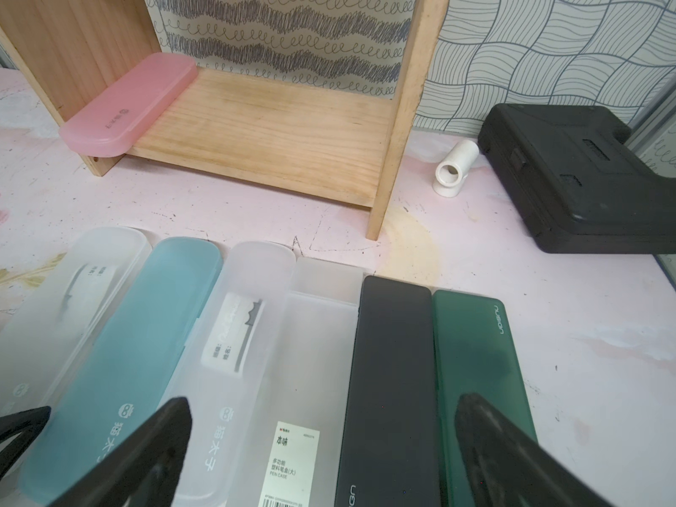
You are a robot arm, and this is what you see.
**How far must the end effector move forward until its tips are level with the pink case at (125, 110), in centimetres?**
30.4 centimetres.

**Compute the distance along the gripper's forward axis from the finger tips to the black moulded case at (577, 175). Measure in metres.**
0.279 metres.

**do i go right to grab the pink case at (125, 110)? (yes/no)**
No.

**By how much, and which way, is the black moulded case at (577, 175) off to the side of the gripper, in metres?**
0.304 metres right.

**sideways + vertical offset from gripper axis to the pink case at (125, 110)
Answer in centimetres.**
23.4 centimetres left and 7.4 centimetres up.

